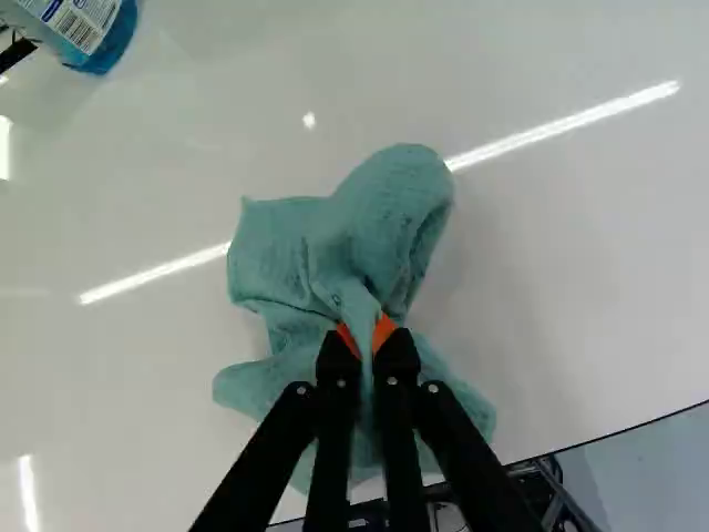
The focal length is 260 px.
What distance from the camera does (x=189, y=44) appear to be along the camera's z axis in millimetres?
274

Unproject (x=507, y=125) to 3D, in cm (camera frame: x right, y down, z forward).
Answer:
(11.7, -12.2, 21.3)

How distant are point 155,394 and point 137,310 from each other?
0.08 m

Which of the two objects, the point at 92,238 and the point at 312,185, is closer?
the point at 312,185

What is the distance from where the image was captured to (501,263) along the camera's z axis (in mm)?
202

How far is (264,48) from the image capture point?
0.26 meters

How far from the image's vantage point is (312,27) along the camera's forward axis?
25.2 cm

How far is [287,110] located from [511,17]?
21.3cm

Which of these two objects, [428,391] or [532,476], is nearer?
[428,391]

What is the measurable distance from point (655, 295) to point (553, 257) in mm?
73

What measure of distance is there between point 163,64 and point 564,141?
399 millimetres

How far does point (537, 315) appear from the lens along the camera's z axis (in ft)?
0.64

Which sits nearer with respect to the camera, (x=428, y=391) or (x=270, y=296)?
(x=428, y=391)

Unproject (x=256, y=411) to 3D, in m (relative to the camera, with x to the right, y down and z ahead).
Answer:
(-0.064, 0.081, 0.156)

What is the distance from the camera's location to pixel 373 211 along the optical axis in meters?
0.14

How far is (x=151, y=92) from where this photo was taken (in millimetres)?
274

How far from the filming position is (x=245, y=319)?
0.23 metres

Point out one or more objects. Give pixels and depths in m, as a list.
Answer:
- towel (382, 222): 0.140 m
